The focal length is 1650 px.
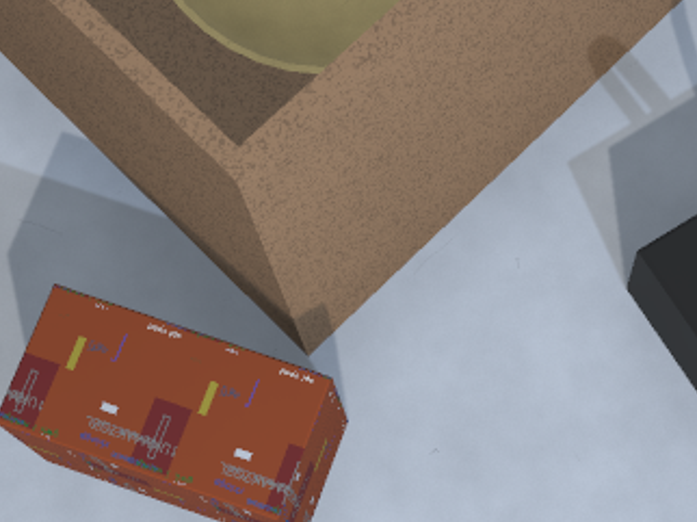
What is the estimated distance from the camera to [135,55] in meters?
0.539

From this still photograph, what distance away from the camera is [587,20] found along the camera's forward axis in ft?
2.230

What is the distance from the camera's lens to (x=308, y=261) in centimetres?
63.4

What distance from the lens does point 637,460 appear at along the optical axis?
706mm

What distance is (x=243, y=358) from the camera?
0.648m

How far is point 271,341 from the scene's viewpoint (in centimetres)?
73.5

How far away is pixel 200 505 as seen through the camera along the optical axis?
2.220 feet

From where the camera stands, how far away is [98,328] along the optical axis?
0.656 meters

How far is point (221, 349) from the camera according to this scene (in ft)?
2.131

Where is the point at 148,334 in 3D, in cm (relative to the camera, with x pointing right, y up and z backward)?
(-7.8, -2.9, -65.4)
